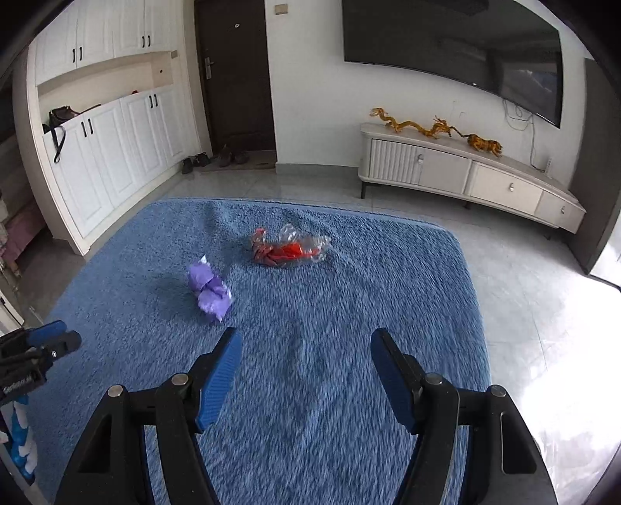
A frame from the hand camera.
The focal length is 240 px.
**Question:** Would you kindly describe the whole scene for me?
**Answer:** A room with a shiny grey tiled floor has a large blue rug, on which lie a purple wrapper and a clear and red one. Behind it are white cupboards, a dark door with shoes beside it, and a low cabinet with golden figurines under a wall-mounted television. Black gripper parts with blue pads reach in from the bottom of the view.

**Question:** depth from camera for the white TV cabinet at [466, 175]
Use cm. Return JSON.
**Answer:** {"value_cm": 103.9}

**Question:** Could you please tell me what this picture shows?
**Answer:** It shows a blue rug on a shiny tiled floor with two crumpled wrappers on it, seen past black and blue gripper jaws in a home.

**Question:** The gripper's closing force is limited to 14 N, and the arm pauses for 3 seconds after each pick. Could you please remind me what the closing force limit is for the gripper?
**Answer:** It is 14 N.

